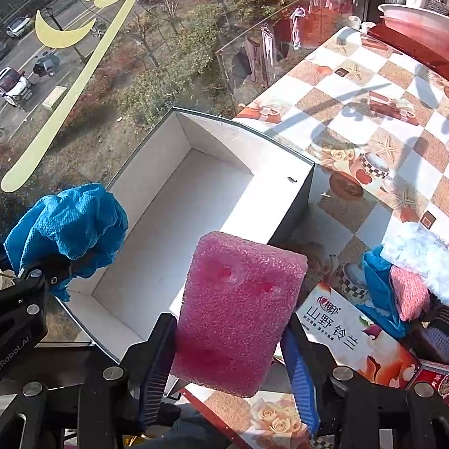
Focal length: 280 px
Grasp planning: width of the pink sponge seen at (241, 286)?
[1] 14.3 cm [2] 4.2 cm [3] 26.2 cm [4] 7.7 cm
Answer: 2
